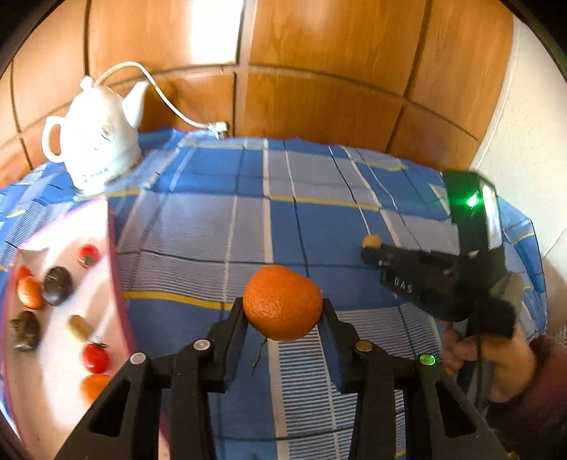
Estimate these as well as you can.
Question: If the left and right halves of the photo were swapped, would the part of the pink-rimmed white tray @ (117, 283) end up in the left half?
Answer: no

Question: If this photo were cut into a left photo and a right photo, which one, left or right, would the pink-rimmed white tray @ (117, 283) mostly fit into?
Answer: left

